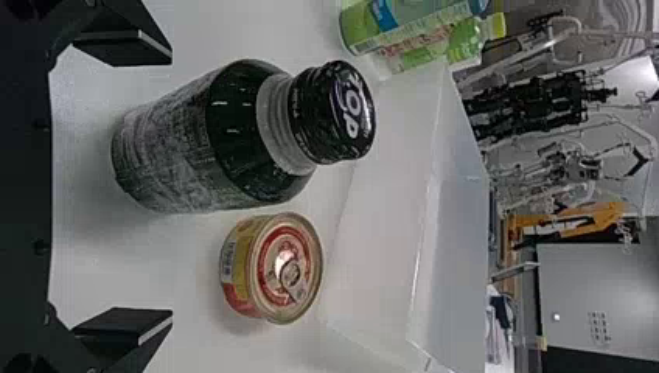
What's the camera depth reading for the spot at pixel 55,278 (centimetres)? 14.9
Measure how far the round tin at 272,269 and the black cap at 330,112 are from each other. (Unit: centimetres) 14.4
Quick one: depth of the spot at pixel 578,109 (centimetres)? 255.0
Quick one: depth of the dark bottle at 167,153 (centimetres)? 14.6
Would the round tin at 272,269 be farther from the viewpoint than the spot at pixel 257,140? Yes
